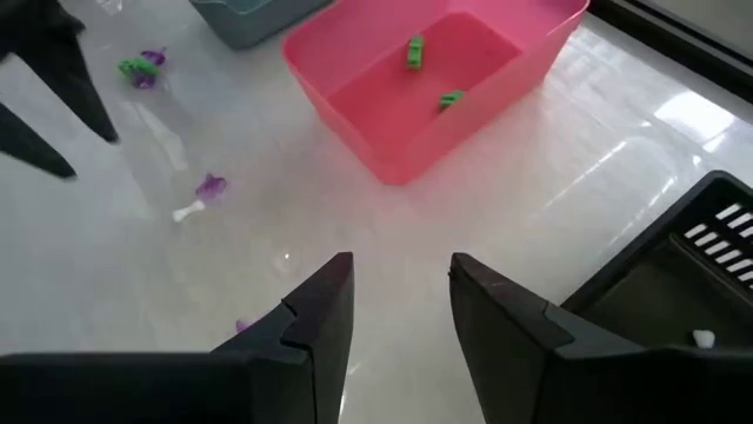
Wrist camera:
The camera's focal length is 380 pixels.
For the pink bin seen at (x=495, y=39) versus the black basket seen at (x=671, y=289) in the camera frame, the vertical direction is up.
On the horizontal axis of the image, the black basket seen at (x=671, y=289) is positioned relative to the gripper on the right.
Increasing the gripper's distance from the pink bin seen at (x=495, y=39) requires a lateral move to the left.
